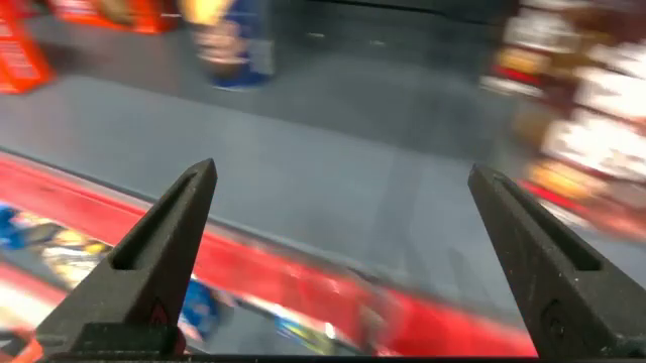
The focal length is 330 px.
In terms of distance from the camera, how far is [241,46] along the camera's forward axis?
327mm

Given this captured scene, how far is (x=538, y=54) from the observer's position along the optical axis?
0.33 m

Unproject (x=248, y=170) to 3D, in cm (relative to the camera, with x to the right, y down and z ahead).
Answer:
(-6.0, -0.8, 27.1)

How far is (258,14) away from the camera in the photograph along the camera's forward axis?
1.043 ft

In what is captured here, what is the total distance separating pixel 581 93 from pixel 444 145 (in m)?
0.11

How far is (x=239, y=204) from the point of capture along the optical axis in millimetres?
247

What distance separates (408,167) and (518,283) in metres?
0.18

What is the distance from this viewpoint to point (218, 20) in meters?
0.31

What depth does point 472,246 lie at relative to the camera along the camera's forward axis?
21.9cm

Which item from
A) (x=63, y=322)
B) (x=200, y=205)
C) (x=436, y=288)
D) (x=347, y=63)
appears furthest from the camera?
(x=347, y=63)

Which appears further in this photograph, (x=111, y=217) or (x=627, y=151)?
(x=111, y=217)

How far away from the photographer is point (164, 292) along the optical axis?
8.1cm

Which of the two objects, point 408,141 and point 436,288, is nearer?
point 436,288

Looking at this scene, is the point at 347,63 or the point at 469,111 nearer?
the point at 469,111

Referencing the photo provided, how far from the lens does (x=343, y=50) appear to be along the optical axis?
0.43 meters

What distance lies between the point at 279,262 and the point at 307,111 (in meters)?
0.16

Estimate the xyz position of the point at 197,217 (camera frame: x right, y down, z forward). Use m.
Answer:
(-0.040, 0.011, 0.105)

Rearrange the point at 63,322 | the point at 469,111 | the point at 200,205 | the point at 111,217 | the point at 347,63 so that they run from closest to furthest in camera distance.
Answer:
the point at 63,322
the point at 200,205
the point at 111,217
the point at 469,111
the point at 347,63

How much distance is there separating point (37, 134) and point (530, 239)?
1.317 ft

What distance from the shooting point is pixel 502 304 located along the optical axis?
19.5 centimetres

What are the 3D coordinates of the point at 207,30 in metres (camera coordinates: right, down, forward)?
(-0.111, -0.145, 0.318)

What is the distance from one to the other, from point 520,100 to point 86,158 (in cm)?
41.6
